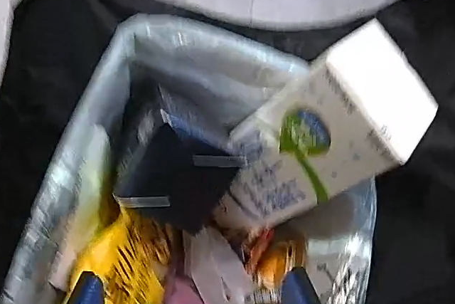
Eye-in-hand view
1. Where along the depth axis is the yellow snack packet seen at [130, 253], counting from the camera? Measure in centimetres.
About 26.7cm.
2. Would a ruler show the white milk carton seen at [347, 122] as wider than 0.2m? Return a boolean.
False
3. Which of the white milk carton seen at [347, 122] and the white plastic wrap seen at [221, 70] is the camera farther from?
The white plastic wrap, by depth.
